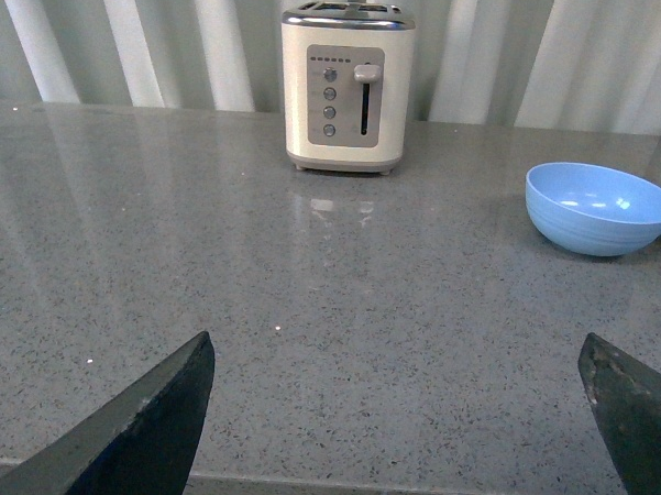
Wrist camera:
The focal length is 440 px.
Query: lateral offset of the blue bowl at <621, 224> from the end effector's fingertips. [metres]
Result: Should be 0.212 metres right.
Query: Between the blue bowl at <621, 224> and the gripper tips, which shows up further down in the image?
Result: In the image, the gripper tips appear further down.
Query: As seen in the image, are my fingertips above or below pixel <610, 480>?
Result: The fingertips appear above pixel <610, 480> in the image.
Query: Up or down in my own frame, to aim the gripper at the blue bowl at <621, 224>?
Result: The gripper should go down.
